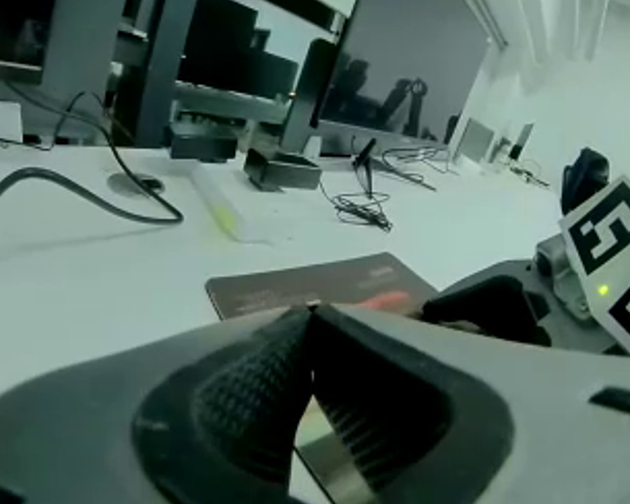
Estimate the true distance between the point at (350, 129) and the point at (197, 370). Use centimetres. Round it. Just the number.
50
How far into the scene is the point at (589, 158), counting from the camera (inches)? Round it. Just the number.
84
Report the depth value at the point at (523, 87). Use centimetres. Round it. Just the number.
244
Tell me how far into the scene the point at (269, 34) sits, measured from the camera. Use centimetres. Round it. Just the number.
72
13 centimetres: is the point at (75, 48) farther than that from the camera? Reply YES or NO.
YES
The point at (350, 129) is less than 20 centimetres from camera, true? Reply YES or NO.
NO
